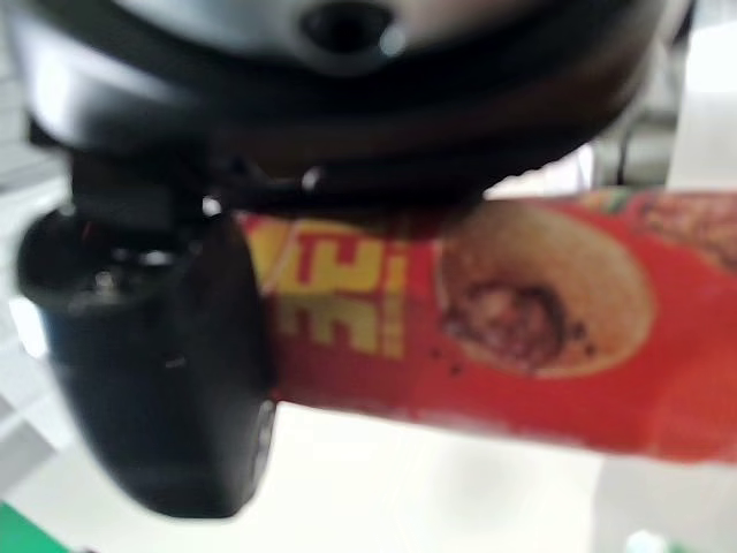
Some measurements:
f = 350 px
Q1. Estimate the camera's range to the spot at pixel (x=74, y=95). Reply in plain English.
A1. Estimated at 4.7 centimeters.

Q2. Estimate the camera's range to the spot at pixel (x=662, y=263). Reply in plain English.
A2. Estimated at 6.6 centimeters.

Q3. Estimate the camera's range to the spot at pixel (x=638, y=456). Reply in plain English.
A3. Estimated at 7.2 centimeters.

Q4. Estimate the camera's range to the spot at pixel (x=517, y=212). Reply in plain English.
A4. Estimated at 7.0 centimeters.

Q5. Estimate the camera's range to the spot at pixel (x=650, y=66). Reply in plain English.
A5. Estimated at 5.1 centimeters.

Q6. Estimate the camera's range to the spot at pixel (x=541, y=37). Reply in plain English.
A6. Estimated at 4.3 centimeters.

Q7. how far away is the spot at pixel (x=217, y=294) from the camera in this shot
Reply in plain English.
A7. Roughly 5.7 centimeters.

